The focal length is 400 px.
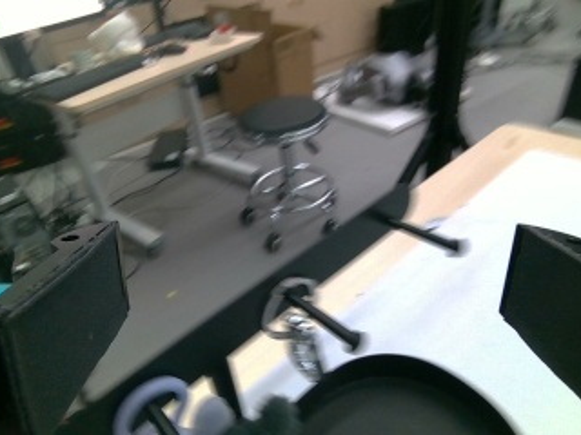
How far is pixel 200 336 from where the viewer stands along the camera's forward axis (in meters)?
0.143

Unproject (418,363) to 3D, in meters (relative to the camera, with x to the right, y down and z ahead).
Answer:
(0.097, 0.111, 0.304)

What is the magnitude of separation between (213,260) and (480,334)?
121.2 centimetres

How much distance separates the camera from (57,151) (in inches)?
91.28

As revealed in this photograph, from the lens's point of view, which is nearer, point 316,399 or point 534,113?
point 316,399

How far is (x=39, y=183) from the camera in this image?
2.092 metres

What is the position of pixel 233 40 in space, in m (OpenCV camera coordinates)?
(-0.221, -0.680, 1.501)

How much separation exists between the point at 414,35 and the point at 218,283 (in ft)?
8.277

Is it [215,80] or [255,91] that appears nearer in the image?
[255,91]

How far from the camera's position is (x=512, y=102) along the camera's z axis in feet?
7.694

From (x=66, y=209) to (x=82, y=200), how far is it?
9.3cm

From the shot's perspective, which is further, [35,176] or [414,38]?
[414,38]

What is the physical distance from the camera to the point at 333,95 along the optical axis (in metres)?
2.615

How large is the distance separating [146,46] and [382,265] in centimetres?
144.5

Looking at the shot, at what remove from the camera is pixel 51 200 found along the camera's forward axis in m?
1.902

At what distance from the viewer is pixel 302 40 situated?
2.088 meters

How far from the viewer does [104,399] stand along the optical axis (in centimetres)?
12.3
